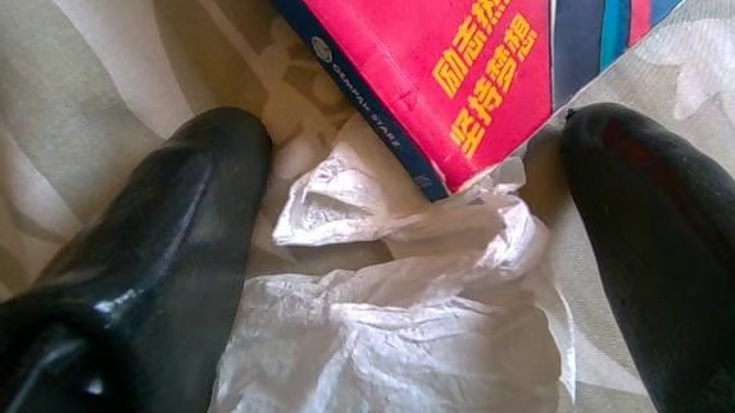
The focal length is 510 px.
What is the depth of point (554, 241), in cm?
9.9
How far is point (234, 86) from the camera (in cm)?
9.7
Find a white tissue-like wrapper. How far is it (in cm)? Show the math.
Location: (408, 366)
Opposite edges: (245, 288), (565, 309)
Apparent size = sqrt((565 - 245)^2 + (309 - 288)^2) = 321 px
Real size: about 5.8 cm
Depth = focal length * real size / apparent size = 510 * 5.8 / 321 = 9.2 cm
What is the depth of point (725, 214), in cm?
6.2
